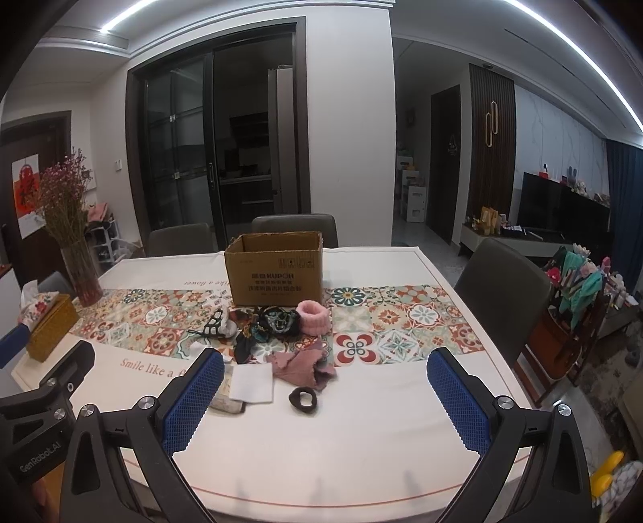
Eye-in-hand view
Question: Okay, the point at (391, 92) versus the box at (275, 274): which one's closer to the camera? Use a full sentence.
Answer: For the point at (391, 92) versus the box at (275, 274), closer to the camera is the box at (275, 274).

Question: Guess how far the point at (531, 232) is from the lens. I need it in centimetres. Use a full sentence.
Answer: In camera coordinates, the point at (531, 232) has a depth of 222 cm.

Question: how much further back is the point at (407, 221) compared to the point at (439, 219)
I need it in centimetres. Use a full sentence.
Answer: The extra depth of the point at (407, 221) over the point at (439, 219) is 55 cm.

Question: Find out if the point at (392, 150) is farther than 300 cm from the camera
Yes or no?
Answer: no

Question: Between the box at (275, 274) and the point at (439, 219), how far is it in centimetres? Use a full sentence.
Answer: The distance from the point at (439, 219) to the box at (275, 274) is 323 cm.

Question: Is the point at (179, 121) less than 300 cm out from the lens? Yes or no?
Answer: yes

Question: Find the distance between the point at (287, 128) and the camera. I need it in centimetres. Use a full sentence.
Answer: The point at (287, 128) is at a depth of 157 cm.

